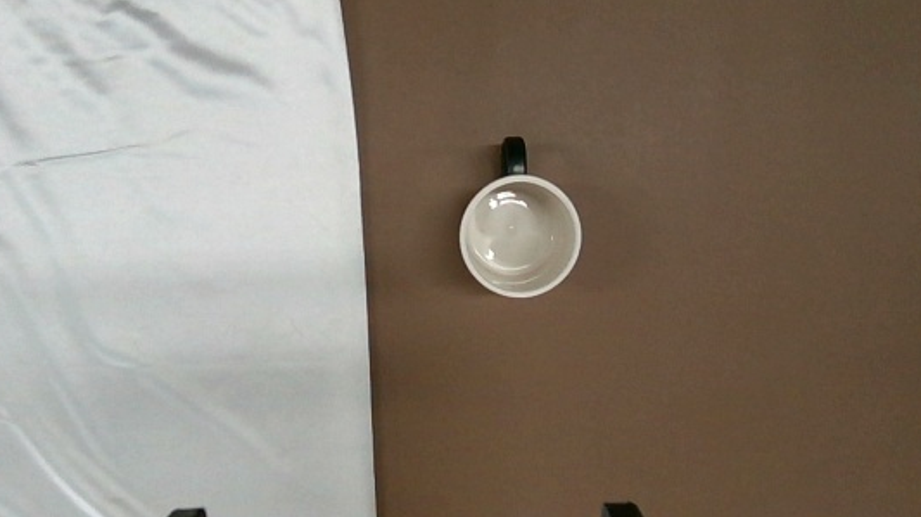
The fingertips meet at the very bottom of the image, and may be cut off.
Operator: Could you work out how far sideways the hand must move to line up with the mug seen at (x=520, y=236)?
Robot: 77 millimetres to the right
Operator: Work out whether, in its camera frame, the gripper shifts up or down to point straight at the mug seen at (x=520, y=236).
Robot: up
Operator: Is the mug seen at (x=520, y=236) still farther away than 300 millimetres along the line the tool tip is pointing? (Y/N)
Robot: Y
